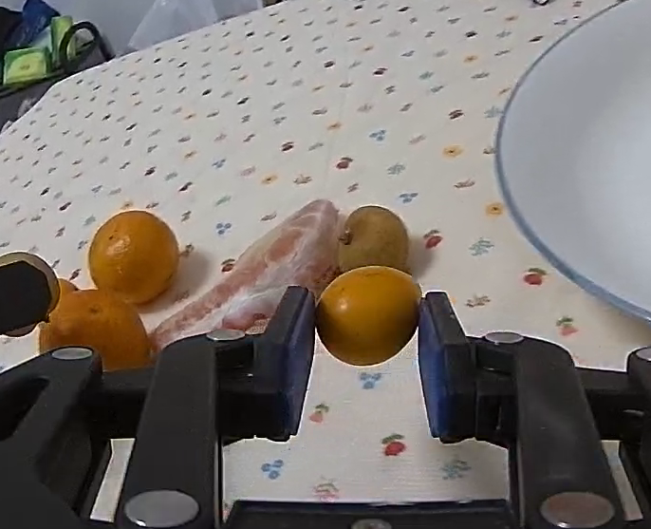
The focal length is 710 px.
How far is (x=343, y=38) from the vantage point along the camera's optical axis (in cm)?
43.7

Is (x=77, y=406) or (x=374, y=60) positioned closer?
(x=77, y=406)

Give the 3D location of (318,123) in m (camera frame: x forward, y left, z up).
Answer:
(0.360, 0.004, 0.072)

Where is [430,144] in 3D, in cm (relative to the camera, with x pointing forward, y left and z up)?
(30.6, -4.6, 5.2)

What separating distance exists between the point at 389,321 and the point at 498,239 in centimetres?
12.2

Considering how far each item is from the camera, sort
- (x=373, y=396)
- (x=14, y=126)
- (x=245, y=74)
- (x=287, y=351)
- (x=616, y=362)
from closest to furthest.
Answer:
(x=287, y=351), (x=616, y=362), (x=373, y=396), (x=245, y=74), (x=14, y=126)

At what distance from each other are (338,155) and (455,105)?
6.0 cm

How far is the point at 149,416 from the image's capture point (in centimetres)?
7.9

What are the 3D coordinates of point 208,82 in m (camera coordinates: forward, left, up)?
(0.464, 0.080, 0.121)

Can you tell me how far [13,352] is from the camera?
30.2cm

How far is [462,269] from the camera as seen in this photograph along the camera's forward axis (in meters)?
0.241

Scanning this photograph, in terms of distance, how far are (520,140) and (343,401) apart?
10.2cm

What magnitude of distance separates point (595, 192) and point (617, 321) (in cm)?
5.1

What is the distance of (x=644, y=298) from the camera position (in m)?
0.172

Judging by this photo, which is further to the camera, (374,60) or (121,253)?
(374,60)

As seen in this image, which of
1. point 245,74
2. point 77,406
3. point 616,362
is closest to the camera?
point 77,406

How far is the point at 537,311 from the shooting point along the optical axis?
0.214 meters

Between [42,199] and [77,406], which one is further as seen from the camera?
[42,199]

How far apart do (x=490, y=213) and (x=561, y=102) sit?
48 millimetres

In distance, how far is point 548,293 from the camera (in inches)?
8.57

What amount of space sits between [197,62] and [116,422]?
45.0 cm

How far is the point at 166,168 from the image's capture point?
0.386 m

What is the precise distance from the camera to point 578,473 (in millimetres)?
67
